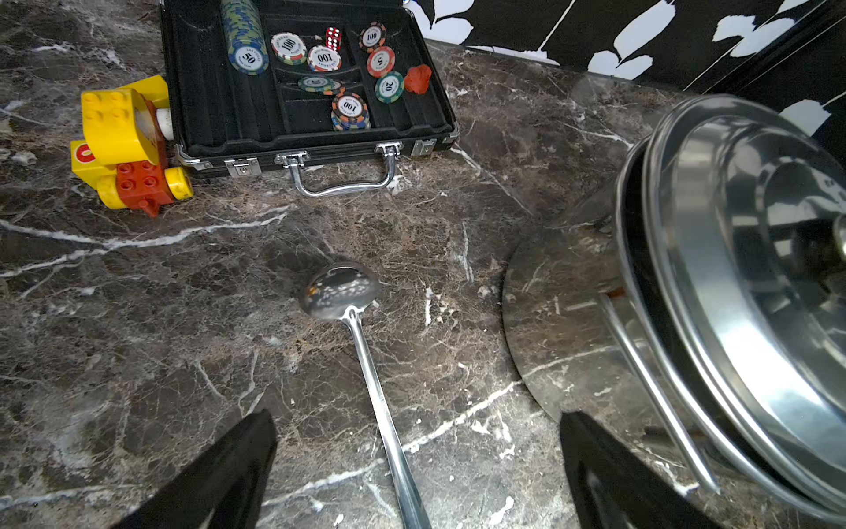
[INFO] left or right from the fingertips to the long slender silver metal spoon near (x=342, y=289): left
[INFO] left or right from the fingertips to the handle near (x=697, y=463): right
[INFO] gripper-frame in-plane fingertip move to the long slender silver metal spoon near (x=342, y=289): 2.5 in to the left, then 2.0 in down
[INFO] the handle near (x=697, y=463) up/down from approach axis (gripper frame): 2.4 in down
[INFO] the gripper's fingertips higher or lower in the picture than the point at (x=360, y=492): higher
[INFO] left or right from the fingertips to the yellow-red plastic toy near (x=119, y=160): left
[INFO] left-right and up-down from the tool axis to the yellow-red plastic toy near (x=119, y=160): 9.2 in to the left, then 1.8 in up
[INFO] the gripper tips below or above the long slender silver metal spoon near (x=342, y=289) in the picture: below
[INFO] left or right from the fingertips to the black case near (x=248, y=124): left
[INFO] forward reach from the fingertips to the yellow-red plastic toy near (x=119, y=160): 7.0 in
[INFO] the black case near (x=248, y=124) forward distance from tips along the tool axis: 10.9 in
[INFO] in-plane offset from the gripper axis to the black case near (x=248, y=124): 7.0 in to the left, then 2.5 in up
